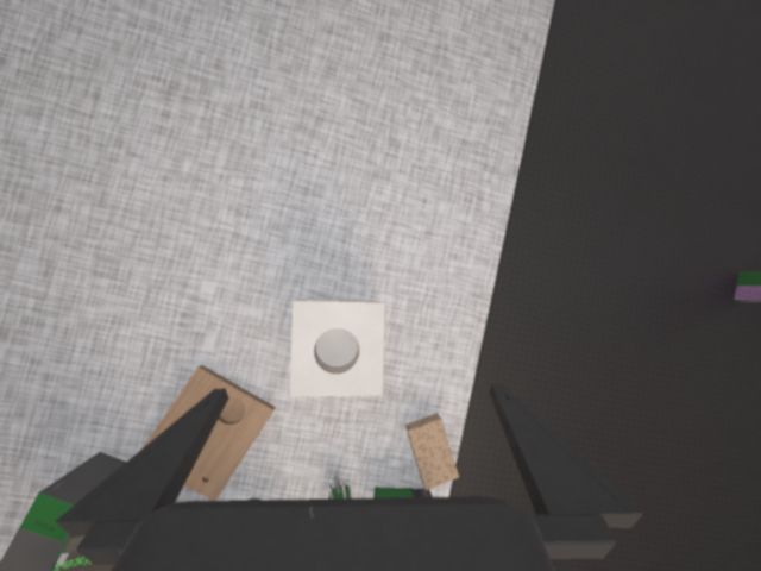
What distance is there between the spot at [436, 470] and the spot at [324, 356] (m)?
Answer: about 0.176 m
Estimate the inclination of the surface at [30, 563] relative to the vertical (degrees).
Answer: about 90°
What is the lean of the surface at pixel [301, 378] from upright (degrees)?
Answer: about 90°
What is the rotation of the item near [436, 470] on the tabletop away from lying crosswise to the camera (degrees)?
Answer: about 73°
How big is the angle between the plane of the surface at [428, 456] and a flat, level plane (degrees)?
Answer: about 0°
